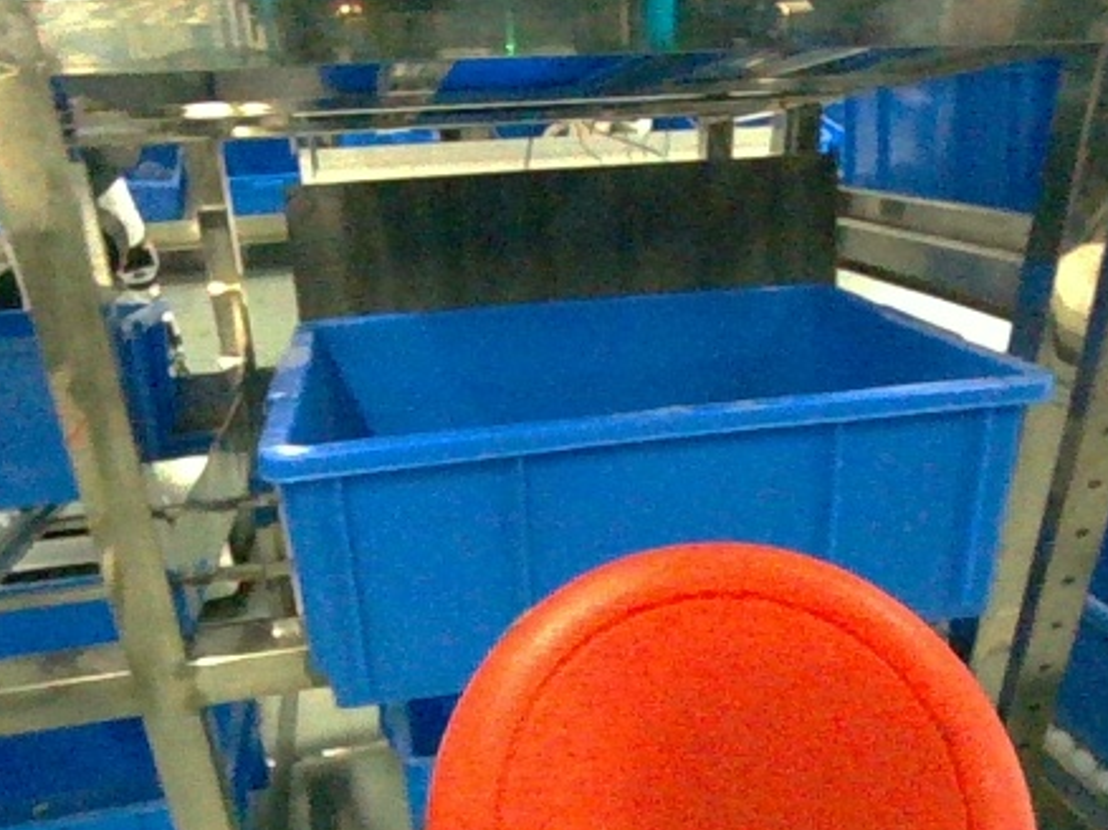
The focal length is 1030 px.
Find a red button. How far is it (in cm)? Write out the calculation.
Position in the image: (732, 813)
Edges: (428, 805), (1030, 805)
Span in the image = 1030 - 428 = 602 px
Physical span: about 4.0 cm
Depth = focal length * physical span / span in the image = 1030 * 4.0 / 602 = 6.8 cm
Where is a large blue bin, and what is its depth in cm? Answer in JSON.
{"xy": [651, 451], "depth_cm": 56.8}
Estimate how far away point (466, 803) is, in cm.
6.6
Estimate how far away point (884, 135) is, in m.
1.276
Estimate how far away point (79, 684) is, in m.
0.667
